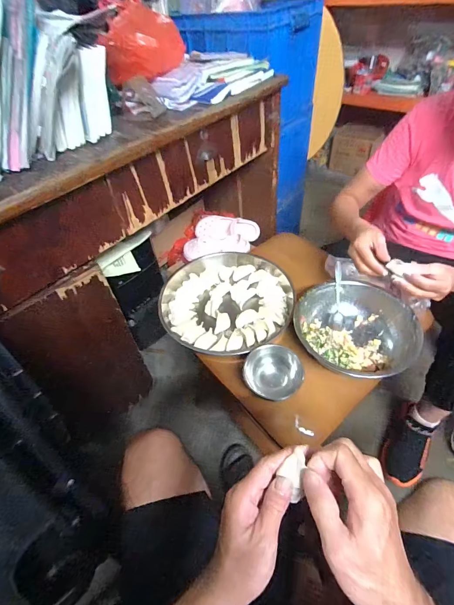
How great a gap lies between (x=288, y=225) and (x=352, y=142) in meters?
1.13

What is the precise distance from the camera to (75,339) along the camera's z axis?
0.74 meters

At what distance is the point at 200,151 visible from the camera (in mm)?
790

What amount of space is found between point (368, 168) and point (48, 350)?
89.8 cm

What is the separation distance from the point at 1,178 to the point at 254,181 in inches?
33.10

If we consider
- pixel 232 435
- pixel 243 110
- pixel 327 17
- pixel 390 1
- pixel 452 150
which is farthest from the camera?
pixel 390 1

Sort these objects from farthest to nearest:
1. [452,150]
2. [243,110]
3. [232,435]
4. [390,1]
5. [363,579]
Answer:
1. [390,1]
2. [232,435]
3. [243,110]
4. [452,150]
5. [363,579]

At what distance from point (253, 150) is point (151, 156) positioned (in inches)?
15.32

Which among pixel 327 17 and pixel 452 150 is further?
pixel 327 17

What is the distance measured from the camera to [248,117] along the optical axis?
87.2 centimetres

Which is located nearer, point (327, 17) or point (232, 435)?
point (232, 435)

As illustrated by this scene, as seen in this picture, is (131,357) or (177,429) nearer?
(131,357)

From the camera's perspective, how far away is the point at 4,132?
52.4cm

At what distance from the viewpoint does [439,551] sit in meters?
0.46

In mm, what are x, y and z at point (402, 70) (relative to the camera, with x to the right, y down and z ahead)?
(1095, -1451, 1936)

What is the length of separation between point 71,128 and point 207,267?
419 mm

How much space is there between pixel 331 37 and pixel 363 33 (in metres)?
0.75

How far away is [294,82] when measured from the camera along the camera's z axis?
106.8 centimetres

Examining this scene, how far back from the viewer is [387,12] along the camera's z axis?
1.83 metres

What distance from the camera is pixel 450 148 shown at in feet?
2.25

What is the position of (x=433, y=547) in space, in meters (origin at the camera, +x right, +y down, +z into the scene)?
(0.313, 0.372, 0.470)

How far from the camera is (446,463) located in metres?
0.92

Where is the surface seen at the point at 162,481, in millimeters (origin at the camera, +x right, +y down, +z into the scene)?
(-98, 275, 475)
